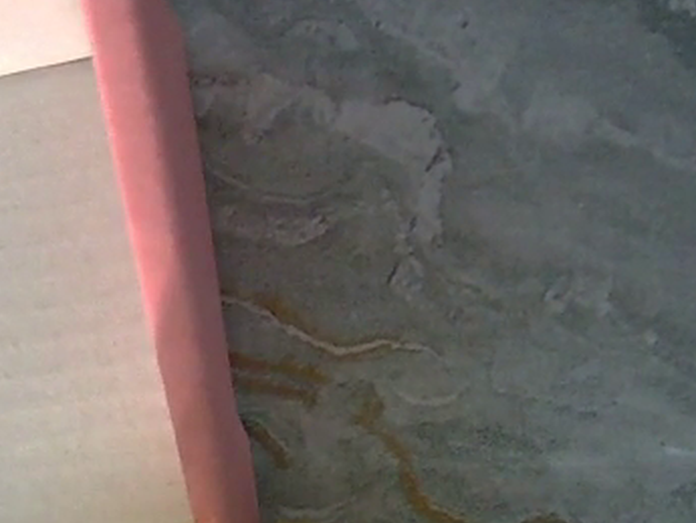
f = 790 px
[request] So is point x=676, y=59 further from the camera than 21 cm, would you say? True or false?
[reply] false
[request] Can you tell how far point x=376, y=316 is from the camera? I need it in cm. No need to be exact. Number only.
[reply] 10
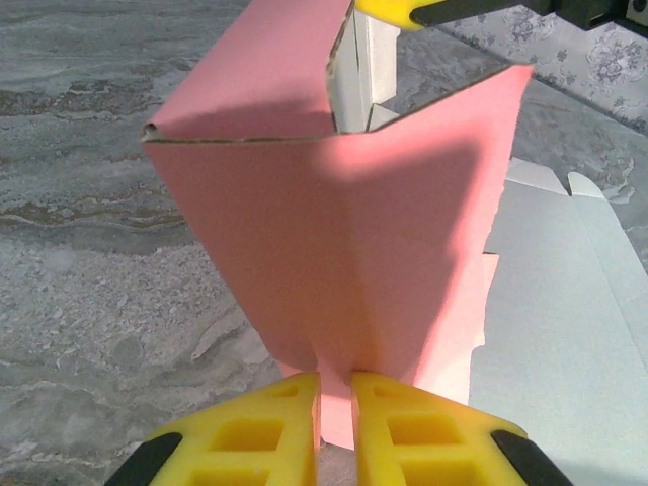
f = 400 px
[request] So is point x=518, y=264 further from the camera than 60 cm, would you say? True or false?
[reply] false
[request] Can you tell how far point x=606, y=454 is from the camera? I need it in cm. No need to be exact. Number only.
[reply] 17
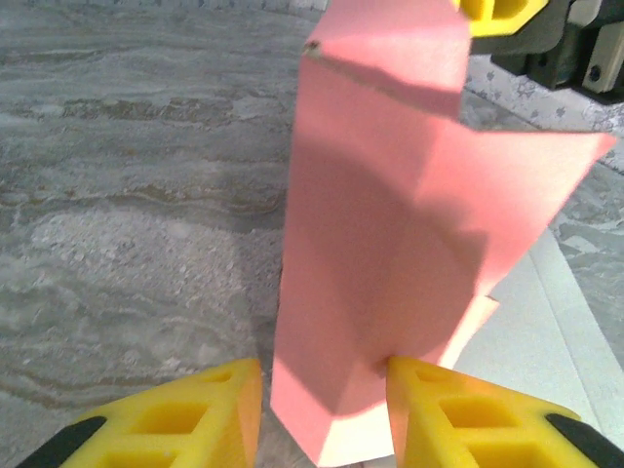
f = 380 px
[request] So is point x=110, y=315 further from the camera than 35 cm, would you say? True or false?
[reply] false
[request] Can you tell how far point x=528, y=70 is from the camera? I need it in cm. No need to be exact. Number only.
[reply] 17
